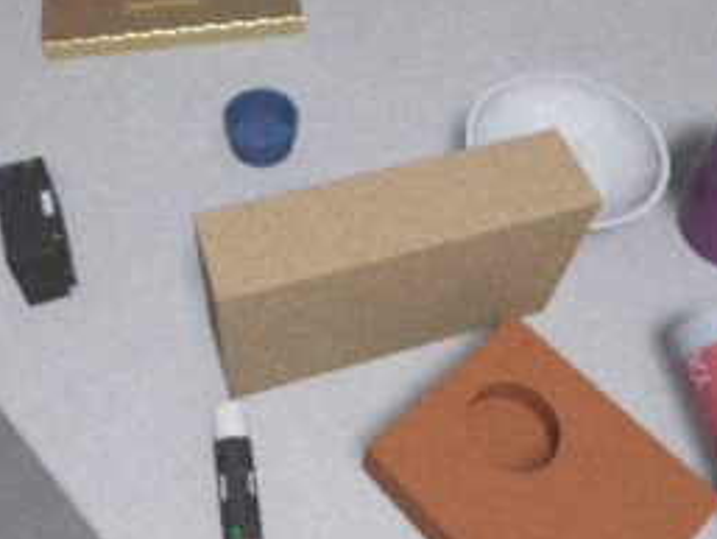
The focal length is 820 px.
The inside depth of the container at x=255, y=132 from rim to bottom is 1.9 cm.
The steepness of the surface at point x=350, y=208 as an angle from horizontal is 0°.
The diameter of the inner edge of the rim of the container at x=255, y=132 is 4.0 cm.
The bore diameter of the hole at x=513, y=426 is 4.3 cm.
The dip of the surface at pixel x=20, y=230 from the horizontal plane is 0°.
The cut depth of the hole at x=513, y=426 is 2.0 cm.
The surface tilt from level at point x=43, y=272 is 90°.
